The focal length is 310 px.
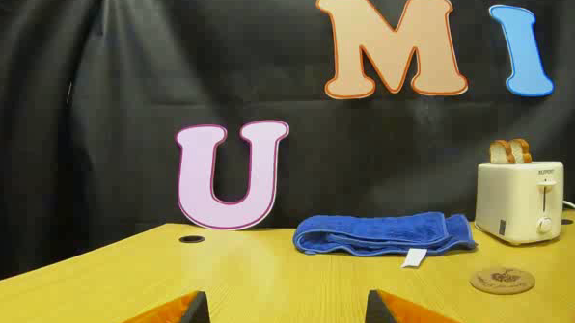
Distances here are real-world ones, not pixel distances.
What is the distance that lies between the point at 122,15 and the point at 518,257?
3.763ft

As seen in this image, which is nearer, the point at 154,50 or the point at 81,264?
the point at 81,264

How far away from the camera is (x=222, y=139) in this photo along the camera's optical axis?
74.9cm

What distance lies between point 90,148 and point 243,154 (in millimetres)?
432

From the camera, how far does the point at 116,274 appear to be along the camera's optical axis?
0.361 m

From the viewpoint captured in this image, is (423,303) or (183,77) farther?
(183,77)

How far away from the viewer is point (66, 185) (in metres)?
0.693

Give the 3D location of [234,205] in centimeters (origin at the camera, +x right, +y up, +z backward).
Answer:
(-12.5, -12.0, -71.9)

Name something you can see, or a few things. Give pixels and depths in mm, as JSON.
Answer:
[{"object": "table", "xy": [251, 291], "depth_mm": 347}]

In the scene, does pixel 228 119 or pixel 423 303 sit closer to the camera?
pixel 423 303

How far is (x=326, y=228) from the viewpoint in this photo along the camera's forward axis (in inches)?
21.94

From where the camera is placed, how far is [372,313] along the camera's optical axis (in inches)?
5.14

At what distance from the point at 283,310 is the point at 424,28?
29.70 inches

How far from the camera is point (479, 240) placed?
0.491m

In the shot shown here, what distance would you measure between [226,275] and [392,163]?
0.463 metres

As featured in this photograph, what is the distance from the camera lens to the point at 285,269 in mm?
432

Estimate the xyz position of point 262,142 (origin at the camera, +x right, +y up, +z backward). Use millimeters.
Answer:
(-58, 52, -730)

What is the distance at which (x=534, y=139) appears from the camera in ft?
1.939
